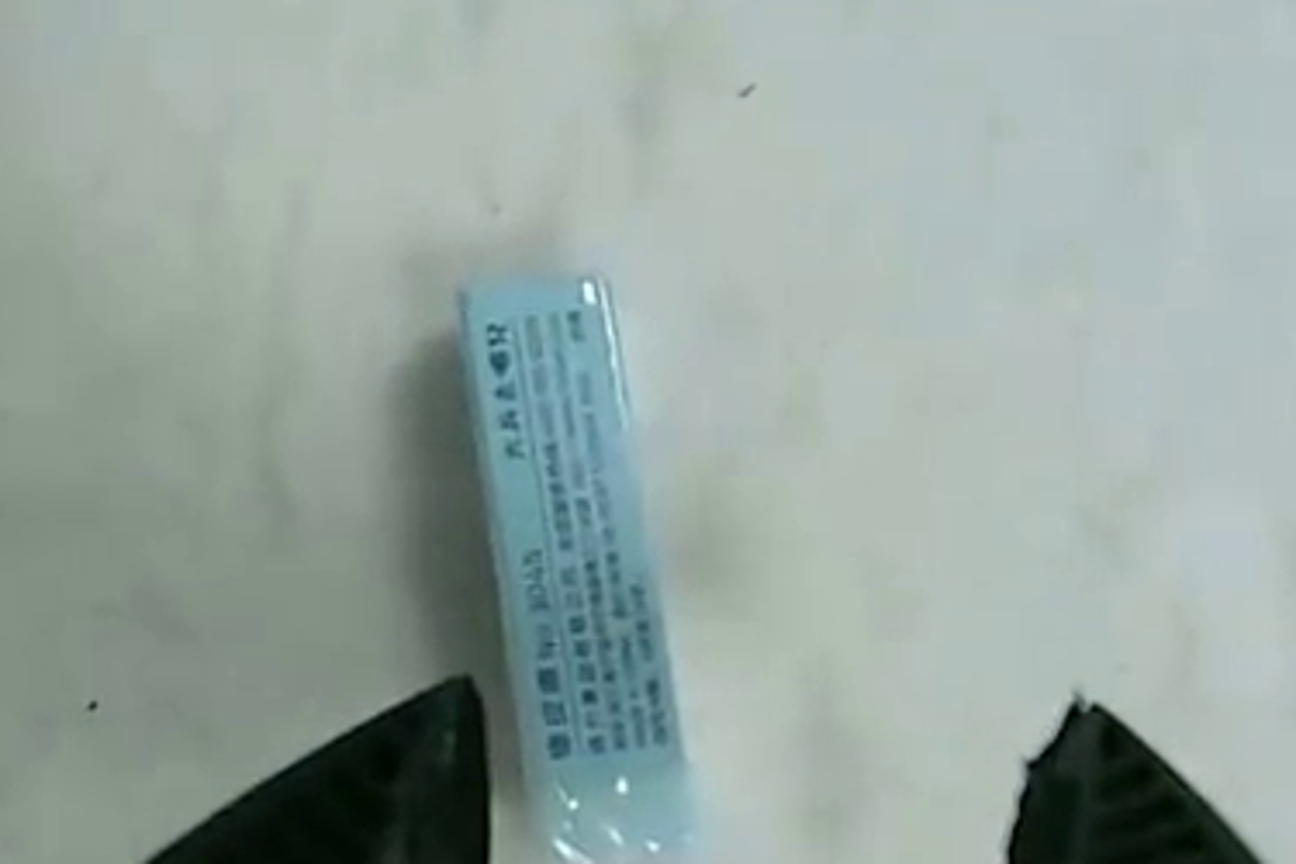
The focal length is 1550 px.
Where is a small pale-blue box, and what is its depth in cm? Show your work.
Position in the image: (571, 565)
Edges: (532, 278), (618, 859)
Size in pixels = sqrt((618 - 532)^2 + (859 - 278)^2) = 587 px
True size: about 6.2 cm
Distance from the camera = focal length * true size / size in pixels = 1550 * 6.2 / 587 = 16.4 cm
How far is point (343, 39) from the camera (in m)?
0.185
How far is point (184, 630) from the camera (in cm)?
17.8
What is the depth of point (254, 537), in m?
0.179
